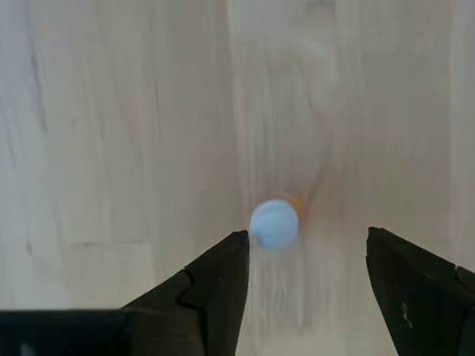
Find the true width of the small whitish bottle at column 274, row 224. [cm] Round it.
roughly 2 cm

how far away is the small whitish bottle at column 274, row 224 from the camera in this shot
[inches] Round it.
roughly 4 in

